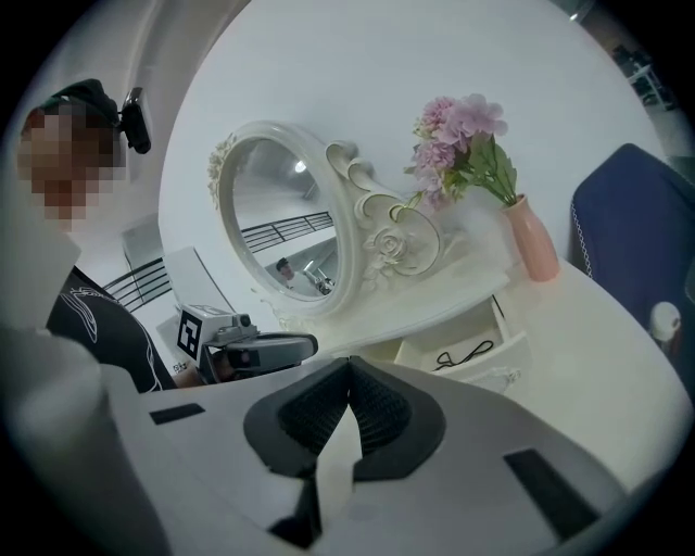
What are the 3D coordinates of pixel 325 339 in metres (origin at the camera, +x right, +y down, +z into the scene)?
(-0.070, 0.200, 0.516)

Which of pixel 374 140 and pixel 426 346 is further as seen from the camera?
pixel 374 140

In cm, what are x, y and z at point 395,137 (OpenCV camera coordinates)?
(9.4, -26.9, 24.9)

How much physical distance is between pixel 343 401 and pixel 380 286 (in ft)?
0.953

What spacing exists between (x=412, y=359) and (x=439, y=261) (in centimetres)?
18.0

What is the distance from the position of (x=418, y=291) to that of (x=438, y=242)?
0.097m

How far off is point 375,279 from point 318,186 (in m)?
0.237

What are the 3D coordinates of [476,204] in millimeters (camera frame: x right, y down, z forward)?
(235, -134, 237)

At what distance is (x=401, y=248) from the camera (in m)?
0.286

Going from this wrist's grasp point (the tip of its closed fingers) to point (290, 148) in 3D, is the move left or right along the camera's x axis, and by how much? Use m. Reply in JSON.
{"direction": "left", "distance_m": 0.119}

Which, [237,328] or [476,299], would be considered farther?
[237,328]

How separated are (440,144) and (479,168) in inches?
2.11

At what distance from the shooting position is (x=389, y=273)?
34.1cm

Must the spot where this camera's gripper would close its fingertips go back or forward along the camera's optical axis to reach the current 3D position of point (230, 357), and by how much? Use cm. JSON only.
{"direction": "forward", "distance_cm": 5.5}

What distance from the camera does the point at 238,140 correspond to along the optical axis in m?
0.352

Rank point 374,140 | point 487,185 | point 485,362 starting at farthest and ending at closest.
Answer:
point 374,140 > point 487,185 > point 485,362

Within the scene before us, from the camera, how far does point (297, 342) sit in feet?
0.559

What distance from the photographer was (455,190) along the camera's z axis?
0.405 ft

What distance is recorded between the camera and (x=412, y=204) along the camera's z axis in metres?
0.261

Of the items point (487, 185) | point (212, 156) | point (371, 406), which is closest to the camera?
point (371, 406)

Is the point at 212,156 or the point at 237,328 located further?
the point at 212,156

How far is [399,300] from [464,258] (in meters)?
0.149

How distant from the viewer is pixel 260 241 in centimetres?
59.1

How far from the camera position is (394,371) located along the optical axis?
83mm

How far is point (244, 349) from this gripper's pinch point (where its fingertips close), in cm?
12.5

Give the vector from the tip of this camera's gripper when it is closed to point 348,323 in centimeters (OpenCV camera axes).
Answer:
(1.1, 7.5, 35.3)

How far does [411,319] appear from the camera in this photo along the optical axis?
0.231 metres
